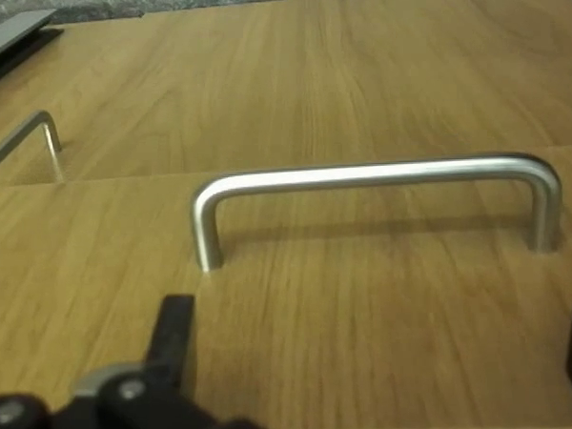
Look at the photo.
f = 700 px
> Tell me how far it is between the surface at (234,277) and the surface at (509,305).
8.2 cm
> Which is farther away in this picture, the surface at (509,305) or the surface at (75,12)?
The surface at (75,12)
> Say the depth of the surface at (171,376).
12.3 cm
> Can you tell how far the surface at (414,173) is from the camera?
21.1 cm
